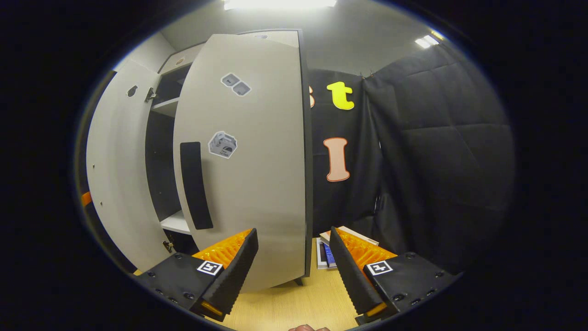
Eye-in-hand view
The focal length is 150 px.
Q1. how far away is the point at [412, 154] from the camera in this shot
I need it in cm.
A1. 56.0 centimetres.

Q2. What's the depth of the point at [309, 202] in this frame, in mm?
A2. 301 millimetres.

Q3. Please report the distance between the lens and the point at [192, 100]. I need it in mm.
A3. 187 millimetres.

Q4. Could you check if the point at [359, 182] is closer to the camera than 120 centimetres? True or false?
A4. True.

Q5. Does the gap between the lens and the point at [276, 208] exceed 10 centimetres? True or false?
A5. True.

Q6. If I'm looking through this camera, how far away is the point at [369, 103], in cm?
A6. 84.0 centimetres.

